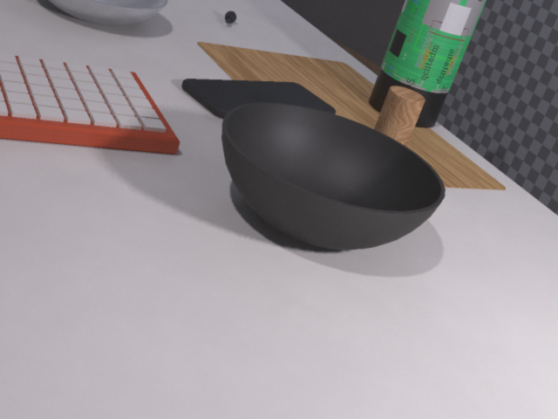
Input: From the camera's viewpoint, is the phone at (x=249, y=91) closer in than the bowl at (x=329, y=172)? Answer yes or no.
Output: no
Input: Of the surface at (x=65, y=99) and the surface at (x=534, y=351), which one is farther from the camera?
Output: the surface at (x=65, y=99)
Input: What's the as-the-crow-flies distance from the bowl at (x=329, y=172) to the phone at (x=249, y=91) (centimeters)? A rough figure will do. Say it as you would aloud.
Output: seventeen centimetres
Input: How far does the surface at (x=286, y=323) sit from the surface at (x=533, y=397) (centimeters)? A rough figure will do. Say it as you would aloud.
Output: fifteen centimetres
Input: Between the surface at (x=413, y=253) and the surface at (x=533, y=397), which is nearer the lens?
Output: the surface at (x=533, y=397)
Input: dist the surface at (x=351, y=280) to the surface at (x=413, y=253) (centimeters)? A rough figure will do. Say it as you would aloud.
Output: eight centimetres
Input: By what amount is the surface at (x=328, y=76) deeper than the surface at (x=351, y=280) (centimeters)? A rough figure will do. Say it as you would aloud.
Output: thirty-nine centimetres
